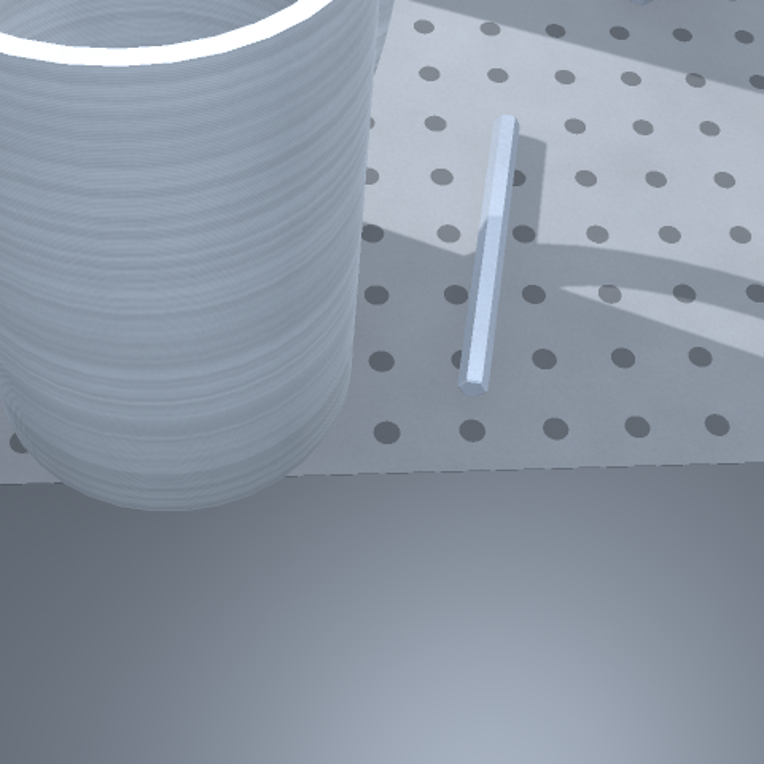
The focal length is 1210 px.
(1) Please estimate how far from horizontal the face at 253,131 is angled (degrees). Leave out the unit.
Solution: 90
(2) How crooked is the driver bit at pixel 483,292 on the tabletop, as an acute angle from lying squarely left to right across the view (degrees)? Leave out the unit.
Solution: 81
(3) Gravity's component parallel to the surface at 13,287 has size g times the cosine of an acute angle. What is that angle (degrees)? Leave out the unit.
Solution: 0
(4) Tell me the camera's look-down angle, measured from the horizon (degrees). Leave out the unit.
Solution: 56
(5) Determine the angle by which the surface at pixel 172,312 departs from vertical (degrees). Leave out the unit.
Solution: 0
